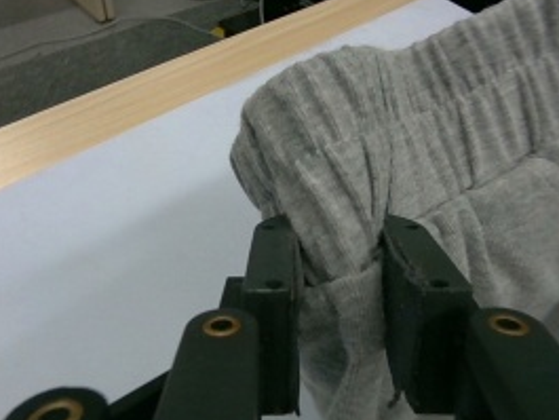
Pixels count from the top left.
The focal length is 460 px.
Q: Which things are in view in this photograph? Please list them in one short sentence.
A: The view includes a black gripper, a grey garment, a white surface, a light wooden edge, a cable and a dark grey floor.
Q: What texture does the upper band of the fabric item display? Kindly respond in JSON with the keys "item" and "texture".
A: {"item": "fabric band", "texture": "gathered and ribbed"}
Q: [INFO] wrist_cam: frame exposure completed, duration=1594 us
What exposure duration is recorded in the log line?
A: 1594 us
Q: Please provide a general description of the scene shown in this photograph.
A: A black two-fingered gripper is holding a bunched section of a grey fabric garment with a gathered, elastic-looking band. The garment is above a white surface bordered by a strip of light wood. A dark grey floor and a cable are partly visible in the background.
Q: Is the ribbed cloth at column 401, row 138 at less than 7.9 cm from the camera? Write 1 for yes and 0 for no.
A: 0
